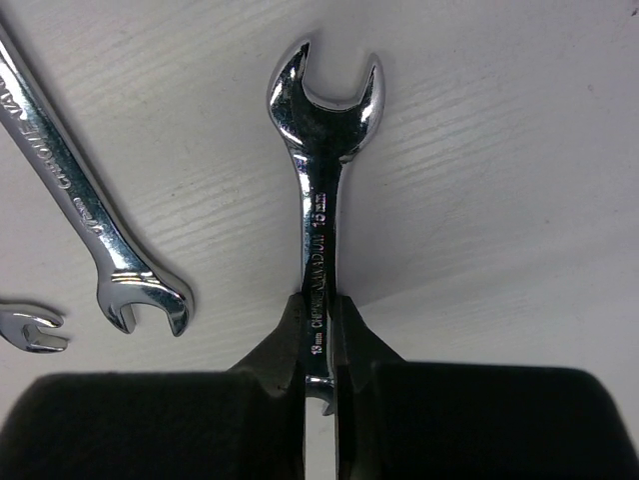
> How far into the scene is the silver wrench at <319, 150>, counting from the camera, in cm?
11.0 cm
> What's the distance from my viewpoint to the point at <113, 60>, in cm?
10.1 cm
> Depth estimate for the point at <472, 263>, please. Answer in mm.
137 mm
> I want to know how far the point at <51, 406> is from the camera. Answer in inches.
1.3 in
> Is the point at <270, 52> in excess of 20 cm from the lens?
No
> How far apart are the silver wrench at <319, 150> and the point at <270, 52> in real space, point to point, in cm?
2.8 cm
